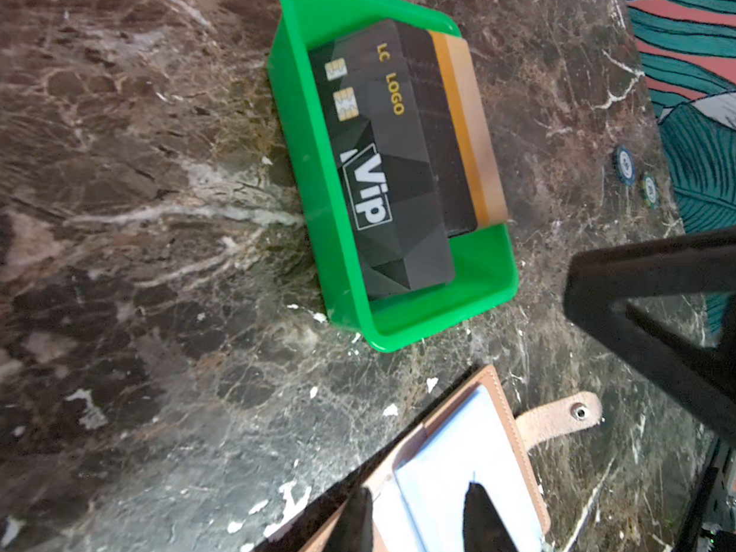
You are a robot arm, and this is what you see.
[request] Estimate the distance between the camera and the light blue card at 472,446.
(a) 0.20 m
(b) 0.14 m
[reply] (a) 0.20 m
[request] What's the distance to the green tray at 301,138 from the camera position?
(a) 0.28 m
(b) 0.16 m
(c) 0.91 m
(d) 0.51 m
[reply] (b) 0.16 m
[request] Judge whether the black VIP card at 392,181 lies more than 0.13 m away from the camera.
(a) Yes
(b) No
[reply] (a) Yes
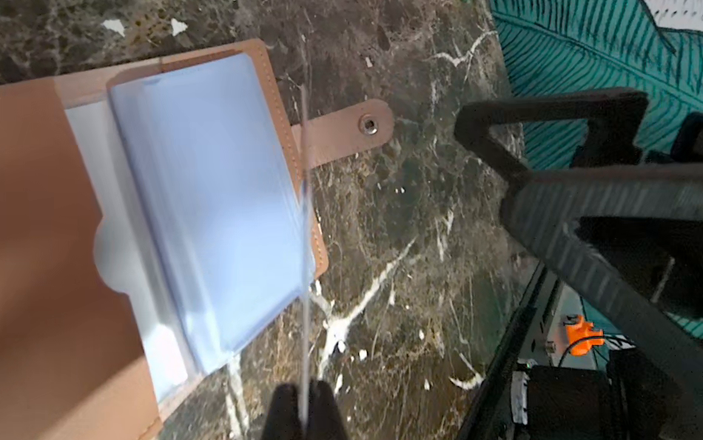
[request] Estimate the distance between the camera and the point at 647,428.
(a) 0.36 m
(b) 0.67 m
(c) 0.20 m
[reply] (a) 0.36 m
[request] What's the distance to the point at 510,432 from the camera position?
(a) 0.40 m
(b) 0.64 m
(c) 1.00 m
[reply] (a) 0.40 m
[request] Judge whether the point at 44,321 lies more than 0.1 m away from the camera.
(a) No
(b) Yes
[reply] (b) Yes
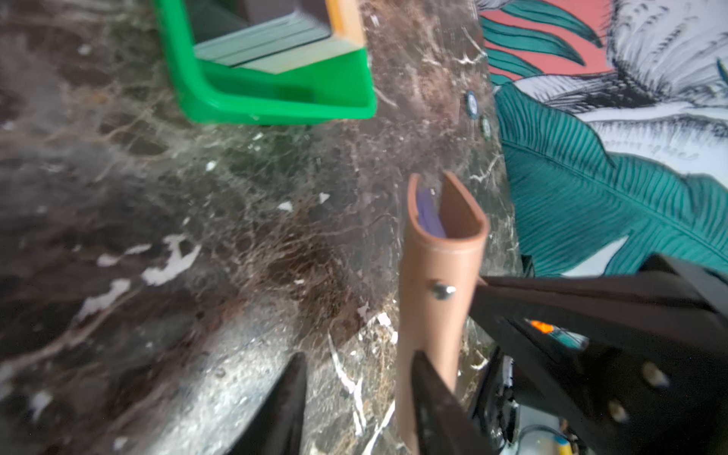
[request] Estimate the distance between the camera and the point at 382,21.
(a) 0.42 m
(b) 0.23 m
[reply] (b) 0.23 m
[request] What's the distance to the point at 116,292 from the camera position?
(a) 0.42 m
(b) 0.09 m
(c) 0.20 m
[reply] (b) 0.09 m
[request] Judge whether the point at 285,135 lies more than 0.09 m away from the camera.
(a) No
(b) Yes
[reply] (b) Yes
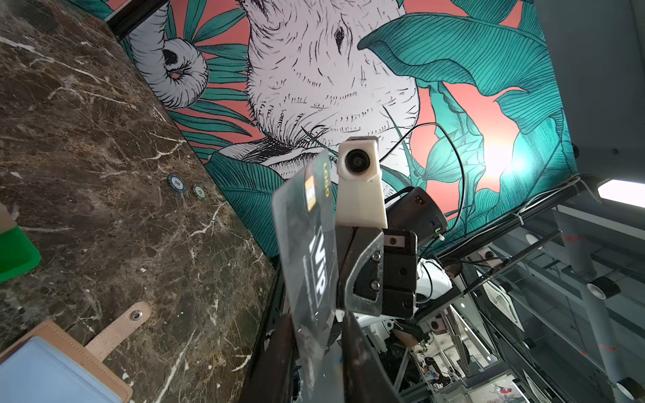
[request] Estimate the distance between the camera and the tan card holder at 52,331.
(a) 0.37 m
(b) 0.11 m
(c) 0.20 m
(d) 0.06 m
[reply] (c) 0.20 m
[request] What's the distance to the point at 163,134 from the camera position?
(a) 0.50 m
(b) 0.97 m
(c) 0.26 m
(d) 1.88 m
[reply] (a) 0.50 m
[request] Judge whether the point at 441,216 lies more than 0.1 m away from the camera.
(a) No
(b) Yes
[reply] (b) Yes
